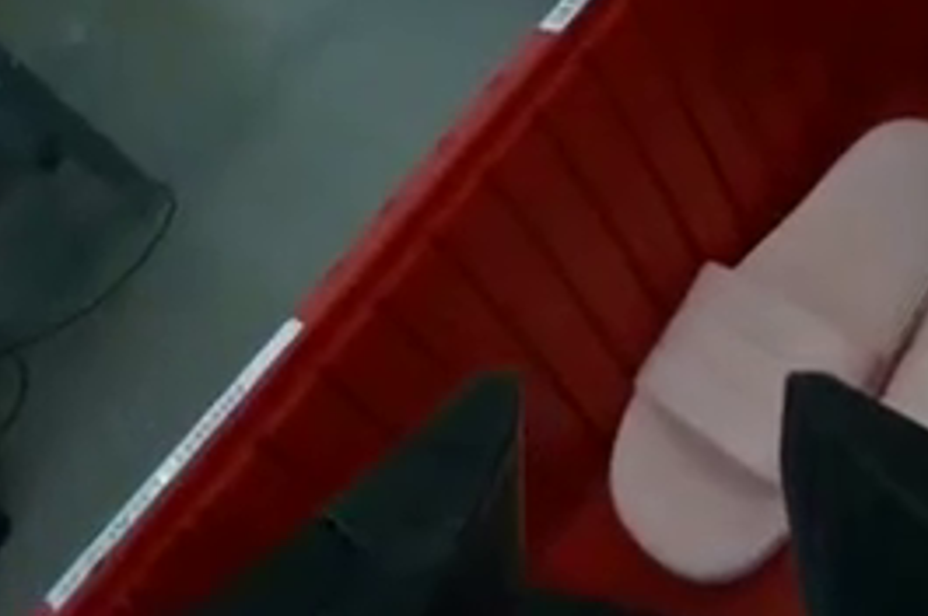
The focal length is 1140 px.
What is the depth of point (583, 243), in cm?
47.2
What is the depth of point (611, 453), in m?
0.530
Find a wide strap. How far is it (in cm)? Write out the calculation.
Position in the image: (744, 341)
Opposite edges: (712, 445), (800, 306)
Apparent size = sqrt((800 - 712)^2 + (445 - 306)^2) = 165 px
Real size ≈ 7.1 cm
Depth = focal length * real size / apparent size = 1140 * 7.1 / 165 = 49.1 cm
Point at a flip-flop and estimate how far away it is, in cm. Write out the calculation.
Position in the image: (814, 309)
Opposite edges: (652, 550), (920, 123)
Apparent size = sqrt((920 - 652)^2 + (550 - 123)^2) = 504 px
Real size ≈ 24.5 cm
Depth = focal length * real size / apparent size = 1140 * 24.5 / 504 = 55.4 cm
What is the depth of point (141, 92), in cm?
305.2
